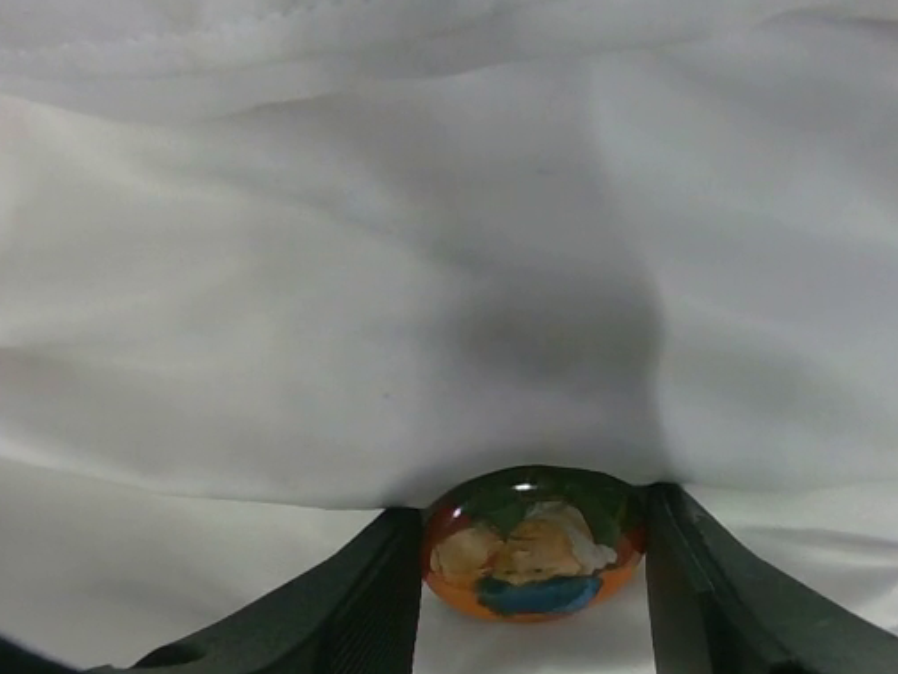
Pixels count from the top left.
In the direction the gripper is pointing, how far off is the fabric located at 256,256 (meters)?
0.019

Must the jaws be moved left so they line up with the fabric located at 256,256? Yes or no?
yes

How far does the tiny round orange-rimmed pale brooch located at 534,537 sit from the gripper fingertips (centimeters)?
1.3

